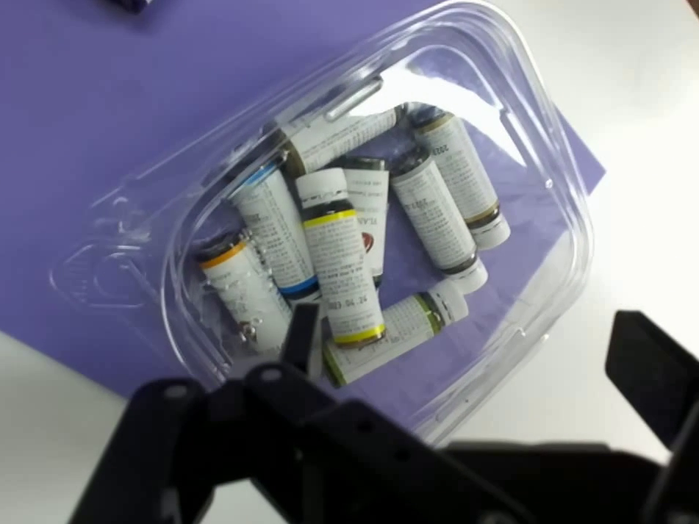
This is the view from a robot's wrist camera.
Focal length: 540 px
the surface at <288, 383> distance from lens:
11.3 centimetres
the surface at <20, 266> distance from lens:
22.3 centimetres
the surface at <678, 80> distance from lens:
33.8 centimetres
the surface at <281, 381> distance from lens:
11.3 centimetres
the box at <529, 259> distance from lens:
31.7 centimetres
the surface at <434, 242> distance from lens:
26.8 centimetres
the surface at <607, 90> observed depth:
31.8 centimetres
